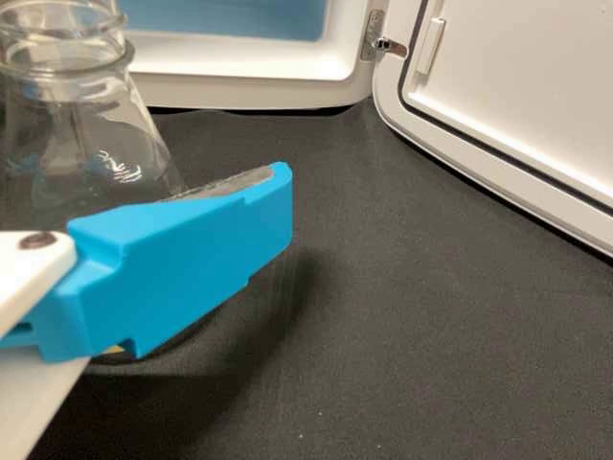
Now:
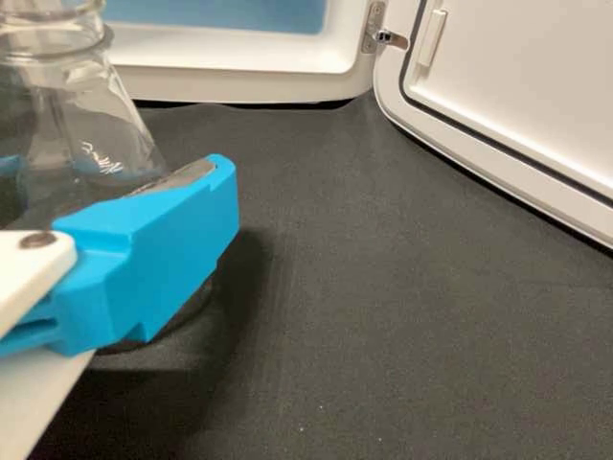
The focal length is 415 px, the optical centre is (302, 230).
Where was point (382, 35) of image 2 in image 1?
[381, 43]
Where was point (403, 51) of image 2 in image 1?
[402, 58]
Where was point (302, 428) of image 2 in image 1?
[301, 435]
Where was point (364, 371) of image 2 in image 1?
[363, 378]
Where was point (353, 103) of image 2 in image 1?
[353, 109]
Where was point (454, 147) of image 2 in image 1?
[453, 153]
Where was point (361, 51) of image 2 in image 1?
[360, 58]
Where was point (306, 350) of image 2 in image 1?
[305, 357]
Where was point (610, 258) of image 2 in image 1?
[608, 265]
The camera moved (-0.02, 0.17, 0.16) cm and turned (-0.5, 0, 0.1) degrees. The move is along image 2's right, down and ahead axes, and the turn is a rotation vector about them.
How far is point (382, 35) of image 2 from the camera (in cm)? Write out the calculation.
Match in image 1: (381, 43)
Lens distortion: small
Corrected for the turn = (381, 43) rotated by (0.5, 0, -0.1) degrees = (381, 38)
Parallax in y = 38 - 35 = 3 px, too small to triangulate
Estimated depth ≈ 30.1 cm
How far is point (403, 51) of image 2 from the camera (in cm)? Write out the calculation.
Match in image 1: (402, 58)
Lens distortion: small
Corrected for the turn = (402, 58) rotated by (0.5, 0, -0.1) degrees = (402, 54)
Parallax in y = 54 - 51 = 3 px, too small to triangulate
Estimated depth ≈ 29.4 cm
